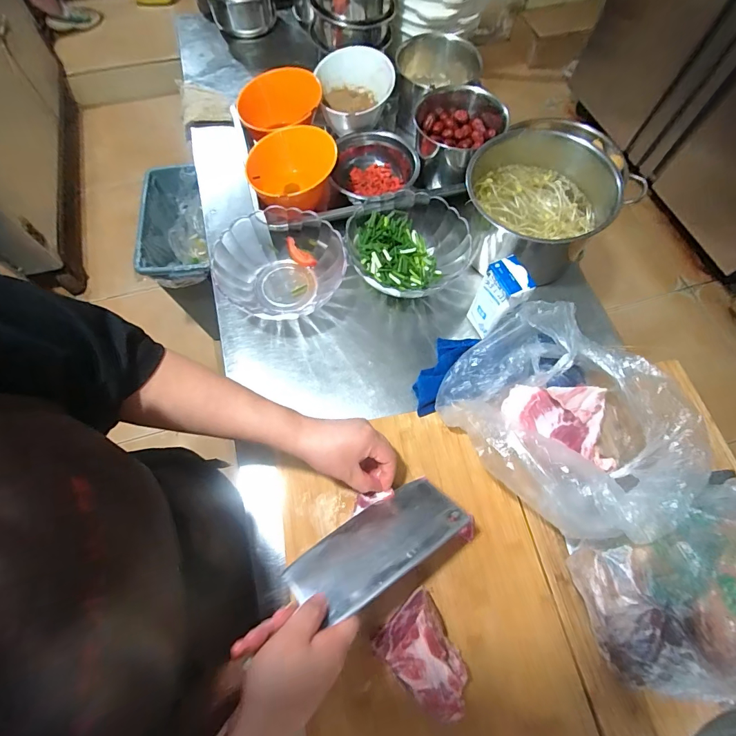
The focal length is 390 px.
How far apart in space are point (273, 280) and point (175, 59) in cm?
204.2

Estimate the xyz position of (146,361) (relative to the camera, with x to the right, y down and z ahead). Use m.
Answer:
(-0.205, -0.006, 0.358)

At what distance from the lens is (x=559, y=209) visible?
0.641 m

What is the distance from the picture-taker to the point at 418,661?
0.364 meters

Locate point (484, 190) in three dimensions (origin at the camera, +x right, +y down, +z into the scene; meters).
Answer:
(0.200, -0.306, 0.666)

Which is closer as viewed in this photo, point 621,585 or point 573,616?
point 621,585

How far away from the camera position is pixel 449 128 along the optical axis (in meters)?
0.743

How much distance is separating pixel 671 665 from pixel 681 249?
88.05 inches

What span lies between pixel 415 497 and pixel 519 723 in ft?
0.812

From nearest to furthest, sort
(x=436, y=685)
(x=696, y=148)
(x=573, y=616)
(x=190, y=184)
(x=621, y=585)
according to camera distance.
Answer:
1. (x=436, y=685)
2. (x=621, y=585)
3. (x=573, y=616)
4. (x=190, y=184)
5. (x=696, y=148)

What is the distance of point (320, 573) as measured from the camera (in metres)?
0.390

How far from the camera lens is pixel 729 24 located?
5.474 ft

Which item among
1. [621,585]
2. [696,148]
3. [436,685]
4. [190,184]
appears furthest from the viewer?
[696,148]

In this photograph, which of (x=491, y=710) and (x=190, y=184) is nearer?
(x=491, y=710)

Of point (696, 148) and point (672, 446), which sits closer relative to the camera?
point (672, 446)

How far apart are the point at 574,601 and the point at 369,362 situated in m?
0.396

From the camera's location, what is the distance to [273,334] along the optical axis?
23.87 inches

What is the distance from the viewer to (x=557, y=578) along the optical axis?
46.2 cm

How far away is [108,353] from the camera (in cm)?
33.1

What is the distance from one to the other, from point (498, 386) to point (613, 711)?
363mm

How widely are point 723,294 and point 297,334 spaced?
84.46 inches

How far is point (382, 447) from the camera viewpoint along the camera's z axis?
1.431 feet

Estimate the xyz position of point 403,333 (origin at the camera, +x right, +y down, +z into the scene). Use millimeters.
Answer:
(58, -57, 629)
